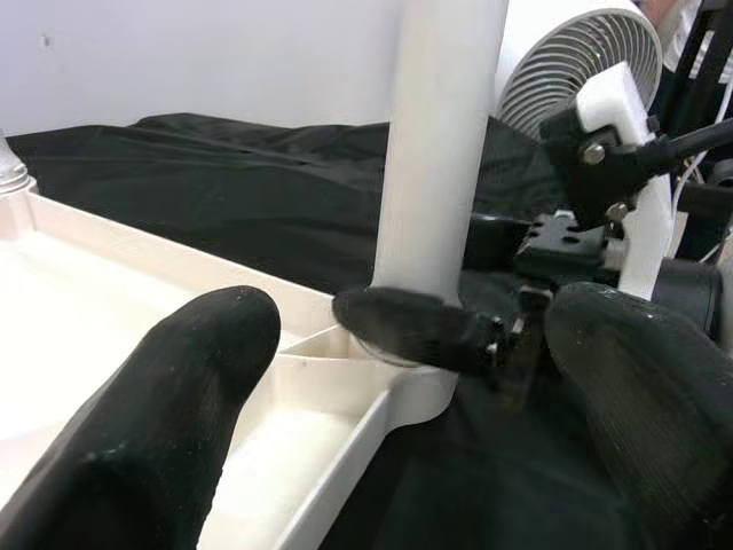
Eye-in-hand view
**Tell me the distance from the viewpoint to the surface at (84, 240). In cm, please. Reply in plain English.**
Looks like 31.1cm.

**Tell me the distance from the viewpoint to the surface at (600, 172). In cm, please. Reply in plain English.**
Maybe 15.6cm.

**distance from camera to the surface at (164, 293)? In cm, please. Reply in plain English.**
Somewhere near 28.4cm.

**how far is the surface at (164, 293) from the surface at (600, 172) in real life
In cm, please. Reply in plain English.**
Approximately 24.3cm.

**What's the distance between the surface at (104, 410) and the surface at (504, 479)? In cm, please. Reply in plain English.**
Close to 19.9cm.

**What's the distance to the surface at (557, 482) from the camera position? In cm, please. Reply in plain English.**
I'd estimate 21.5cm.

**Is the surface at (504, 479) nearer to the camera than the surface at (104, 410), or the other way round? Reply in plain English.**
It's the surface at (104, 410).

